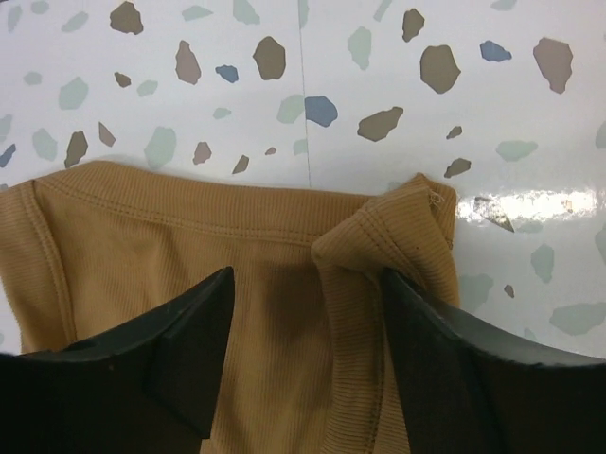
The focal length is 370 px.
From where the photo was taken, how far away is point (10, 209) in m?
0.184

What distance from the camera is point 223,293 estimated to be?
130 mm

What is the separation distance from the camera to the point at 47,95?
18.9 cm

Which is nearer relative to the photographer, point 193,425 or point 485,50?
point 193,425

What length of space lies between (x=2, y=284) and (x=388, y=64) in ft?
0.745

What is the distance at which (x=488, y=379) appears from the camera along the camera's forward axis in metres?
0.061

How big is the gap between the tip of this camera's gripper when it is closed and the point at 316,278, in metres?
0.015

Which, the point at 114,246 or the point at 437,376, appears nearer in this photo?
the point at 437,376

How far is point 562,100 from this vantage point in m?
0.136

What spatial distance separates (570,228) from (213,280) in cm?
13.2

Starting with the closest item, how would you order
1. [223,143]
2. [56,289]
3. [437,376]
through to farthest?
[437,376], [223,143], [56,289]

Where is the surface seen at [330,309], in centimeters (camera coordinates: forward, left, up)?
(15.9, -0.9, -3.3)

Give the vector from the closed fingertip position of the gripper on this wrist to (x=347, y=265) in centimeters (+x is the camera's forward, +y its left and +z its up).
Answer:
(0.5, -1.7, 0.5)

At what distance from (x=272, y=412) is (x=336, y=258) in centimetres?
8.1

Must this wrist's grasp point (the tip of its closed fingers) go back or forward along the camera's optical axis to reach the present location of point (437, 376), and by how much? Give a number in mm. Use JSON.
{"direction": "back", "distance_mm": 65}

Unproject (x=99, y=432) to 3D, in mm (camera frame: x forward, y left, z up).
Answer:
(60, 34, -33)

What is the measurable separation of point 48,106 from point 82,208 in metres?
0.058

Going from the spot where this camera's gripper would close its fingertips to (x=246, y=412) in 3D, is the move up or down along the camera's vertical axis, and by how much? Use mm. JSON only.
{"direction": "down", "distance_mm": 67}

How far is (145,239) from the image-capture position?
17.9cm

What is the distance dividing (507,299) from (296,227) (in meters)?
0.089

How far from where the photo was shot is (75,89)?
0.607ft

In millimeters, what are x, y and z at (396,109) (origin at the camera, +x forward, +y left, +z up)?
(150, -35, 50)

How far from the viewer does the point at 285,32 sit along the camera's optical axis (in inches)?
6.25

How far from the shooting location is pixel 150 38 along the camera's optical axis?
0.174 metres

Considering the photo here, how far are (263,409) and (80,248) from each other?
12.2 cm

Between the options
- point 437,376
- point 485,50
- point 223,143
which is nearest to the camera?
point 437,376
